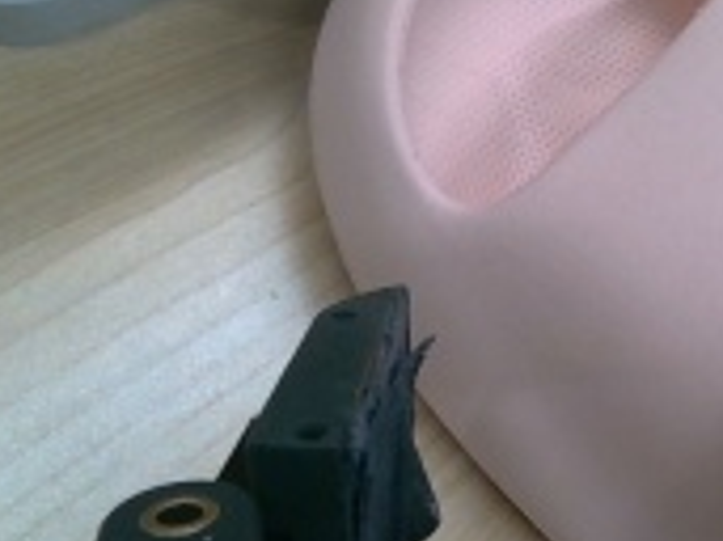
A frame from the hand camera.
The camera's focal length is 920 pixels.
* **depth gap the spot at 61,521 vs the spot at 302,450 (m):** 0.08
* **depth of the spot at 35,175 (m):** 0.18
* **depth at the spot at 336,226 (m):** 0.17
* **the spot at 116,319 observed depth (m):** 0.17
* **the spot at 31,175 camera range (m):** 0.18
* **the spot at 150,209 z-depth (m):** 0.18
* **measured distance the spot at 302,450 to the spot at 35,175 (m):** 0.13
